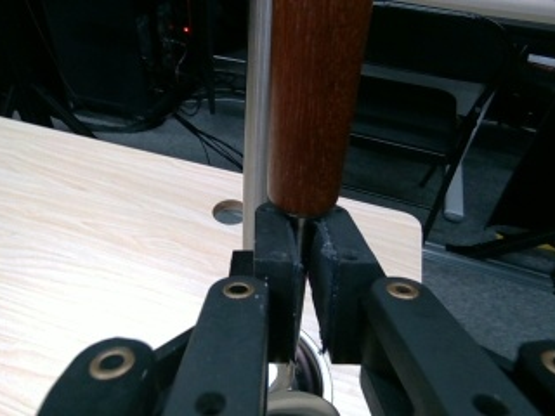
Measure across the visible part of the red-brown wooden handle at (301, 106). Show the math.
True size ≈ 1.8 cm
Edges: (271, 105), (352, 109)
Apparent size = √((352 − 271)² + (109 − 105)²) = 81 px
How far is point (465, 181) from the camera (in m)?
1.61
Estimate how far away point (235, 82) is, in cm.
214.1
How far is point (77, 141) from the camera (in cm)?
61.3
